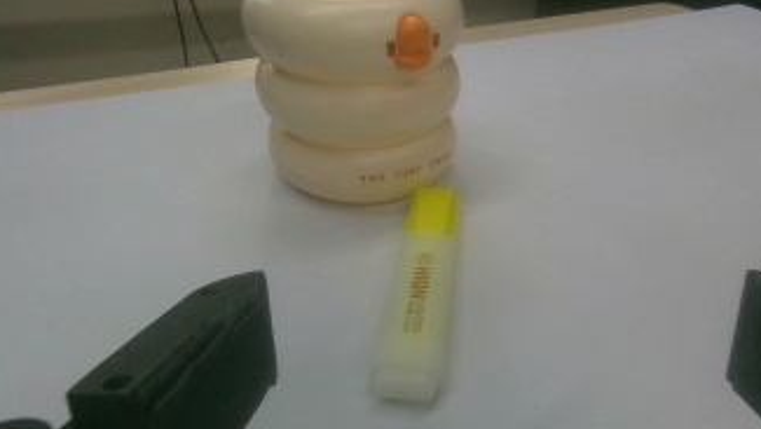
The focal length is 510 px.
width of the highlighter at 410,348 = 1.0 in
